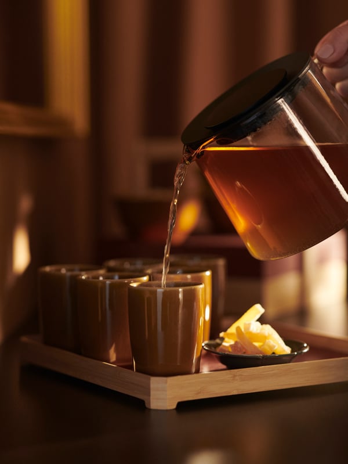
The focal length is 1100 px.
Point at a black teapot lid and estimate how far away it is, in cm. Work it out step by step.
Location: (246, 101)
Opposite edges: (185, 144), (309, 55)
Apparent size = √((309 - 185)² + (144 - 55)²) = 153 px
Physical size ≈ 13.1 cm
Depth = focal length × physical size / apparent size = 1100 × 13.1 / 153 = 94.2 cm
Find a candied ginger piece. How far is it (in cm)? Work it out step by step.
Location: (246, 317)
Opposite edges: (220, 335), (261, 306)
Apparent size = √((261 - 220)² + (335 - 306)²) = 50 px
Physical size ≈ 4.7 cm
Depth = focal length × physical size / apparent size = 1100 × 4.7 / 50 = 103.4 cm
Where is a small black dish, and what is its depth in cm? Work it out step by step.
Location: (253, 358)
Opposite edges: (206, 351), (308, 349)
Apparent size = √((308 - 206)² + (351 - 349)²) = 102 px
Physical size ≈ 9.1 cm
Depth = focal length × physical size / apparent size = 1100 × 9.1 / 102 = 98.1 cm
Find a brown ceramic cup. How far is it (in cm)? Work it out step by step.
Location: (166, 327)
Opposite edges: (166, 374), (167, 283)
Apparent size = √((167 - 166)² + (374 - 283)²) = 91 px
Physical size ≈ 7.7 cm
Depth = focal length × physical size / apparent size = 1100 × 7.7 / 91 = 93.1 cm
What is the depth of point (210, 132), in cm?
92.4
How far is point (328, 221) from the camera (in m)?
0.932
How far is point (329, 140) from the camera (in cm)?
94.1
